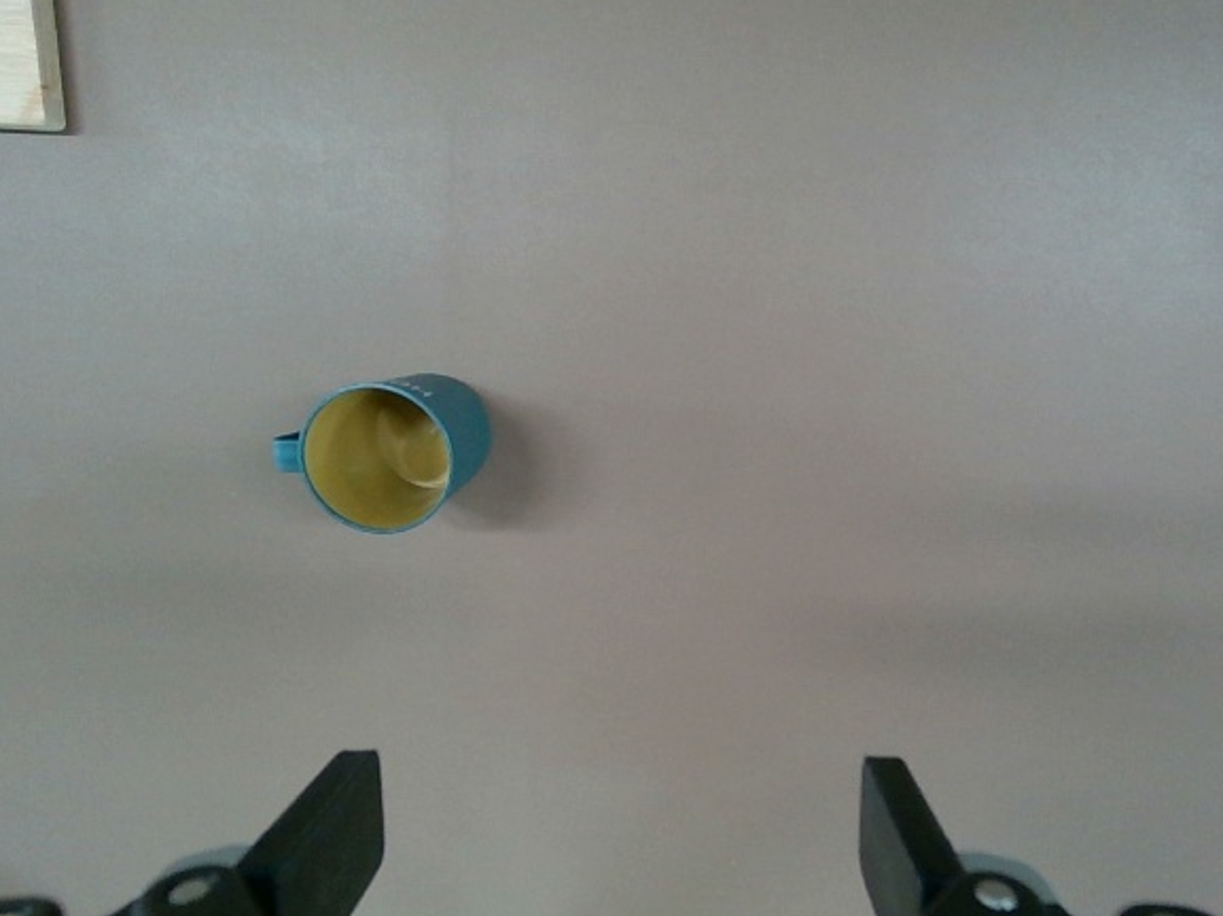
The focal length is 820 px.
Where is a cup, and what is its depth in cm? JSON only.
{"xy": [384, 450], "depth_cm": 52.4}
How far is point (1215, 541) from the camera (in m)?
0.532
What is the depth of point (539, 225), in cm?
50.0
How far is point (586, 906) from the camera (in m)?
0.601
